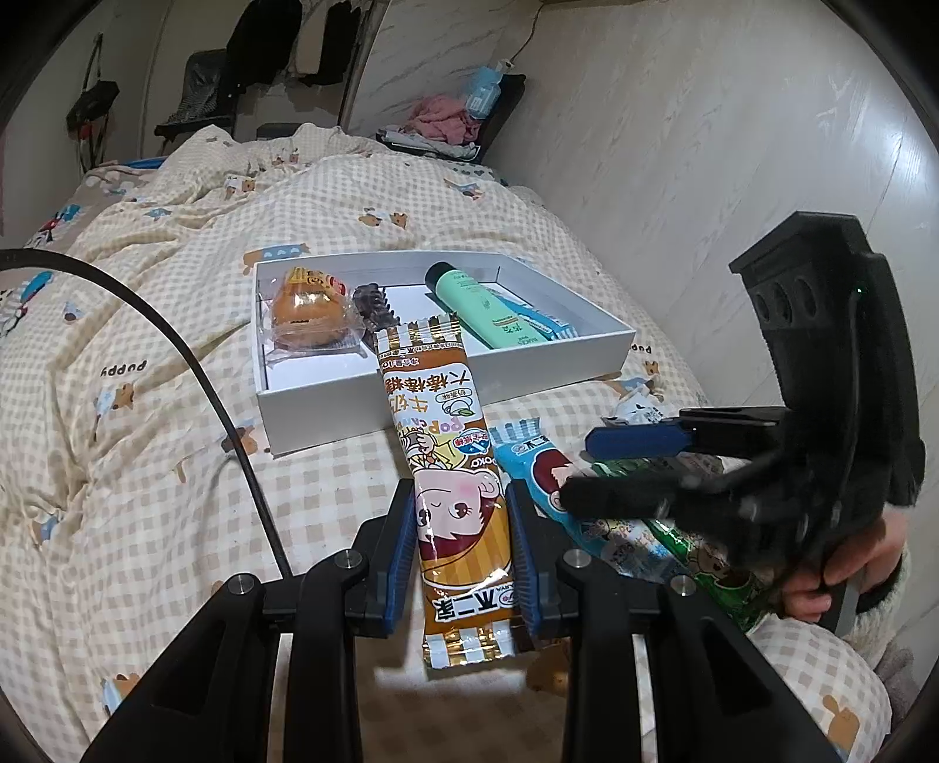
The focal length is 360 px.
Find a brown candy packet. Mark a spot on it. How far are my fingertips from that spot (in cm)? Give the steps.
Where the fingertips would meet: at (459, 494), depth ≈ 13.1 cm
Brown candy packet: at (452, 464), depth ≈ 11.9 cm
Forward = object depth - fingertip depth = 11.9 - 13.1 = -1.2 cm
Right of the fingertips ≈ -0.2 cm
Down from the fingertips ≈ -1.3 cm
Straight-line distance = √(forward² + right² + down²) = √((-1.2)² + (-0.2)² + (-1.3)²) = 1.8 cm
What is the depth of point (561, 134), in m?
1.016
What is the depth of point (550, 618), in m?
0.064
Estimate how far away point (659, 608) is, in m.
0.062
